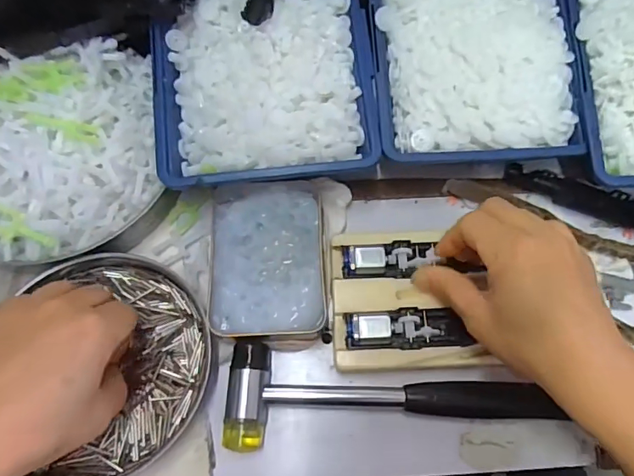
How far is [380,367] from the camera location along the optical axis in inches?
11.86

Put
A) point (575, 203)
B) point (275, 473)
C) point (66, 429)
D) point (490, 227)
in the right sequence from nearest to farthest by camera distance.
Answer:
point (66, 429) → point (490, 227) → point (275, 473) → point (575, 203)

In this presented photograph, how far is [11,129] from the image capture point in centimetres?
29.7

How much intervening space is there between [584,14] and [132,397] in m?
0.389

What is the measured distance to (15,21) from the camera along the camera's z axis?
1.058 ft

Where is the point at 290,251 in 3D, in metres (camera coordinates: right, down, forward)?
(-0.018, 0.009, 0.346)

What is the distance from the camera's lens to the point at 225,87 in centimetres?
32.2

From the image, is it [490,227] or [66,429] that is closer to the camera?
[66,429]

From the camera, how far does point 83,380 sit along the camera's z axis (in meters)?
0.243

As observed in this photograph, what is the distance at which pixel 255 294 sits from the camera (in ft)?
1.042

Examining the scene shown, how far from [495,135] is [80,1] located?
302mm

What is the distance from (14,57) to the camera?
12.21 inches

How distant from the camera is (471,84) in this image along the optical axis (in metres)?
0.321

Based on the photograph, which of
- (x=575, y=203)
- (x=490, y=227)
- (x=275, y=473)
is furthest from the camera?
(x=575, y=203)

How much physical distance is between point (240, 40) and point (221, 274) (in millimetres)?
155

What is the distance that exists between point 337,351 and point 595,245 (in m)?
0.196

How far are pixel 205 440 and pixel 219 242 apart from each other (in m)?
0.122

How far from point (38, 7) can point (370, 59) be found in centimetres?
22.6

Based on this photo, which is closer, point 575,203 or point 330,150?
point 330,150

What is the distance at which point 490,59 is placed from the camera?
0.317m

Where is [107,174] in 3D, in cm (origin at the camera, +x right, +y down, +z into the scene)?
(-13.3, -4.0, 31.4)

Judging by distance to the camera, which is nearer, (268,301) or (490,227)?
(490,227)

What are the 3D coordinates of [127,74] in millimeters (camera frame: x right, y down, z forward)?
(-134, -116, 347)
